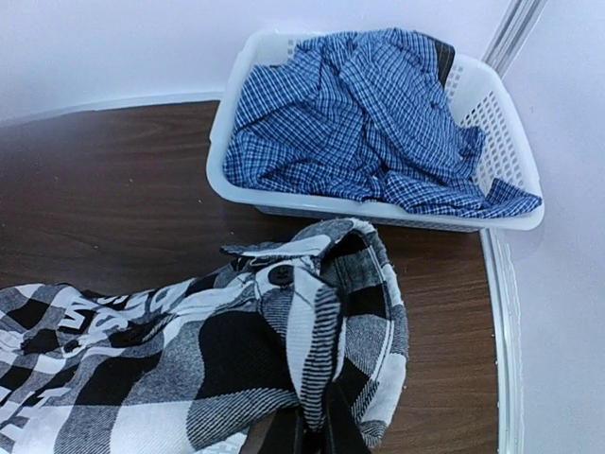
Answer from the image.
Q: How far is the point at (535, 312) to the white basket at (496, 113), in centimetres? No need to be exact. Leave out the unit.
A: 26
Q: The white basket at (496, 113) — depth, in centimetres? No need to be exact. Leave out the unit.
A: 35
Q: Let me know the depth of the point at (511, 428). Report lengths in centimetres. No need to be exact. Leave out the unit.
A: 27
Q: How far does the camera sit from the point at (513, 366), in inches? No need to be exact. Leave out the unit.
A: 12
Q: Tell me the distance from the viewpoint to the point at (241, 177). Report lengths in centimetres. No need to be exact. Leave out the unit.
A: 28
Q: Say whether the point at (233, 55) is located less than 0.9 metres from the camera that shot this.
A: Yep.
